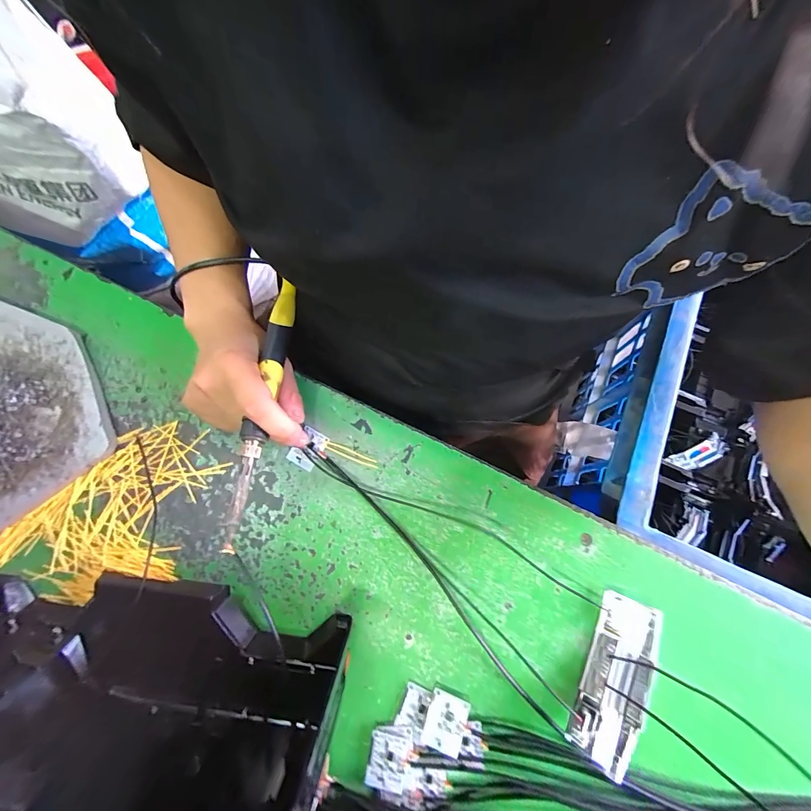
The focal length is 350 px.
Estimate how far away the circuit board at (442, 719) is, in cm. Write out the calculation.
Edge pixels: (454, 695), (438, 752)
Physical size ≈ 4.1 cm
Size in pixels = √((454 − 438)² + (752 − 695)²) = 59 px
Distance from the camera = focal length × physical size / size in pixels = 350 × 4.1 / 59 = 24.3 cm
